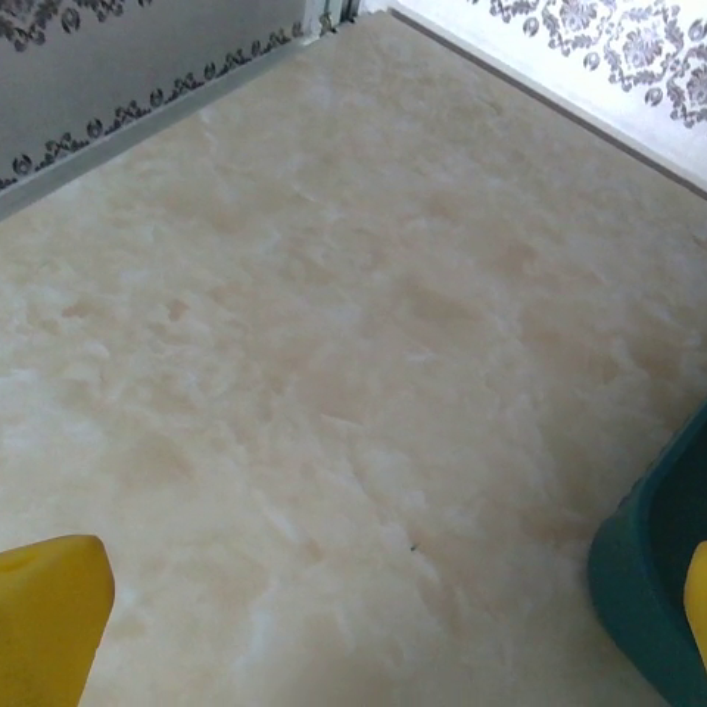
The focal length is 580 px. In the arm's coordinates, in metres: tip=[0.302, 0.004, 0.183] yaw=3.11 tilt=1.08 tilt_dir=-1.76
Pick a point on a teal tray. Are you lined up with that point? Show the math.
Teal tray: at (669, 516)
Spot straight below the gripper: (278, 679)
Offset right in the picture ≈ 0.198 m
Offset up in the picture ≈ 0.081 m
Picture right, in the arm's axes = (cos(yaw), sin(yaw)) = (cos(3.11), sin(3.11)) = (-1.000, 0.032)
Picture up, in the arm's axes = (-sin(yaw), cos(yaw)) = (-0.032, -1.000)
Move = offset right × picture right + offset up × picture up = 0.198 × (-1.000, 0.032) + 0.081 × (-0.032, -1.000) = (-0.201, -0.075) m
New position = tip + move = (0.302, 0.004) + (-0.201, -0.075) = (0.101, -0.071) m
Distance to move = √((-0.201)² + (-0.075)²) = 0.215 m
Lined up (within 0.02 m)? 0.215 ≥ 0.02, so no
